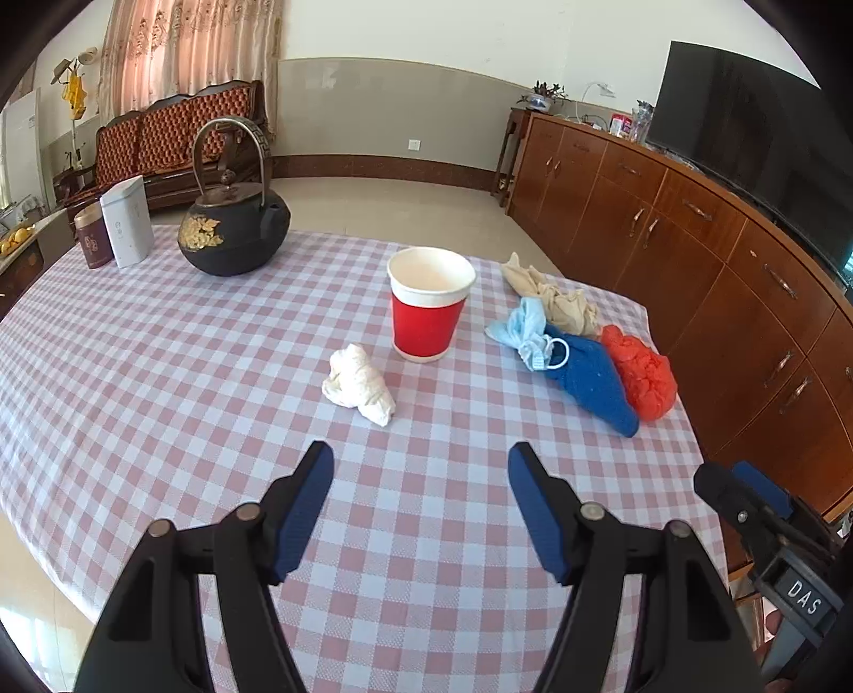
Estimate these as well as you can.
### Poking the red paper cup at (431, 280) so it drifts toward the black iron teapot at (232, 230): right or left side, as the camera sees it?
Right

### Splitting the picture with one vertical line so the red paper cup at (431, 280) and the black iron teapot at (232, 230) land on different sides, which side gets the black iron teapot at (232, 230): right or left?
Left

